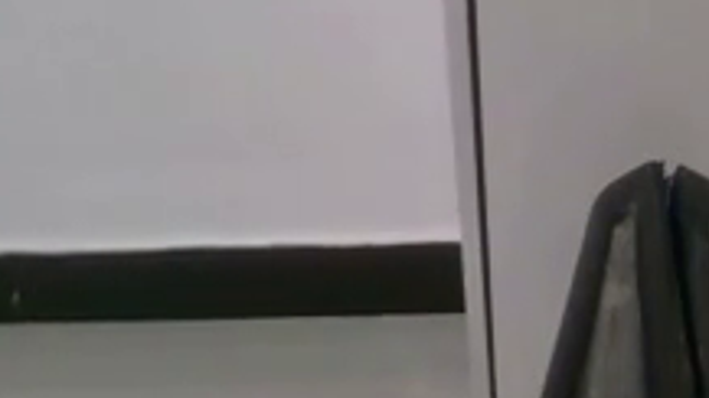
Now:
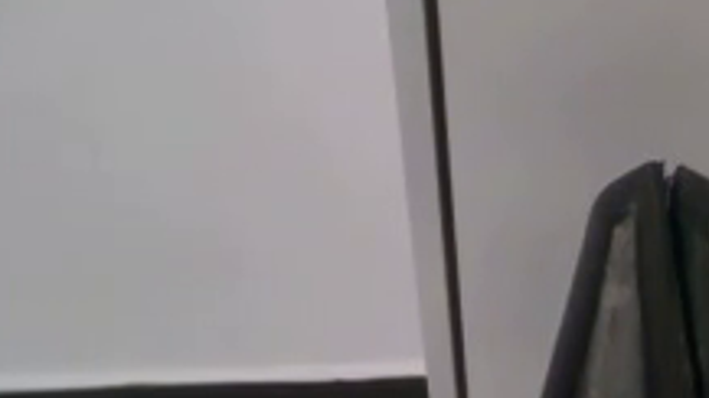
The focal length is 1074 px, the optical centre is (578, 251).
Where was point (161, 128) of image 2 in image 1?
[230, 10]
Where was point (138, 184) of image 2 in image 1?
[209, 61]
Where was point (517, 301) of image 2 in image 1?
[538, 59]
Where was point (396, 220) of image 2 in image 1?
[425, 94]
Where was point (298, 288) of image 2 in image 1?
[340, 158]
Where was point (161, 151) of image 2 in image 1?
[229, 31]
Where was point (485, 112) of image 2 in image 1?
out of view
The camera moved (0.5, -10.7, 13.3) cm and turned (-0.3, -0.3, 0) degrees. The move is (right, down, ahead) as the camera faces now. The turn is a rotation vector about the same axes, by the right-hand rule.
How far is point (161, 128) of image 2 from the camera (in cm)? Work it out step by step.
In image 1: (230, 10)
Lens distortion: small
Corrected for the turn = (230, 10) rotated by (0.3, 0.3, 0) degrees = (236, 4)
Shift in y = 4 - 128 = -124 px
Pixels from centre = 4 - 251 = -247 px
Depth = (focal length × move down - pixels from centre × move ahead) / shift = (1074 × (-10.7) - (-247) × 13.3) / (-124) = (-11491.8 - (-3285.1)) / (-124) = -8206.7 / (-124) = 66.2 cm
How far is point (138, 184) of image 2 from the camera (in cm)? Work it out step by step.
In image 1: (209, 61)
Lens distortion: small
Corrected for the turn = (209, 61) rotated by (0.3, 0.3, 0) degrees = (215, 56)
Shift in y = 56 - 184 = -128 px
Pixels from centre = 56 - 251 = -195 px
Depth = (focal length × move down - pixels from centre × move ahead) / shift = (1074 × (-10.7) - (-195) × 13.3) / (-128) = (-11491.8 - (-2593.5)) / (-128) = -8898.3 / (-128) = 69.5 cm
